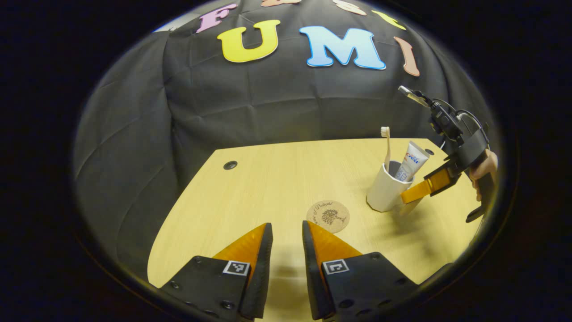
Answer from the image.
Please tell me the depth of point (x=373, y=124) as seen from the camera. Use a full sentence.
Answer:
From the lens, point (x=373, y=124) is about 0.579 m away.
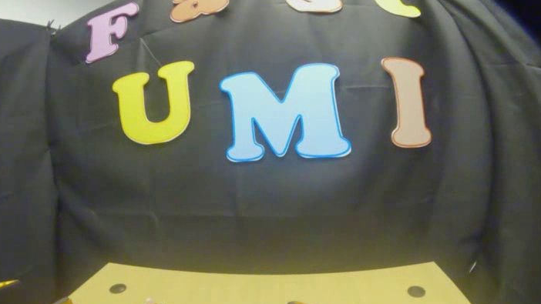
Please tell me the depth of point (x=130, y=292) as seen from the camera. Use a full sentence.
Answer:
From the lens, point (x=130, y=292) is about 0.453 m away.
